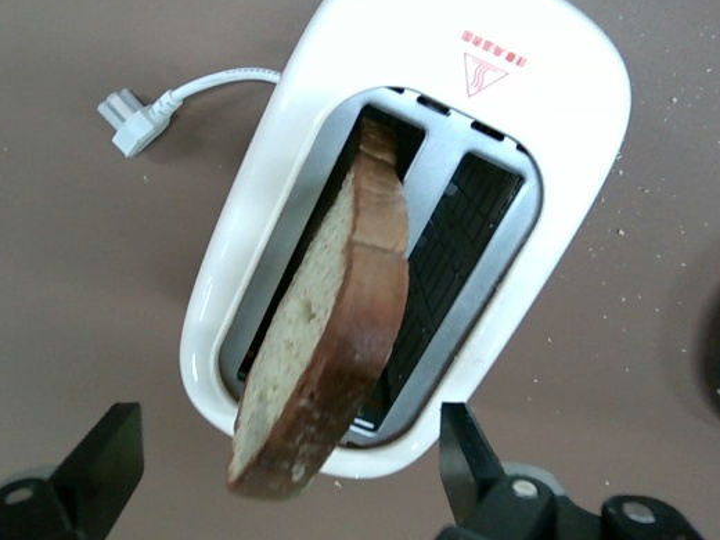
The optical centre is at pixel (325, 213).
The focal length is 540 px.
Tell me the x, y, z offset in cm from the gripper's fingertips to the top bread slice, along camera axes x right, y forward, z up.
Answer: (1.0, -2.9, 2.8)
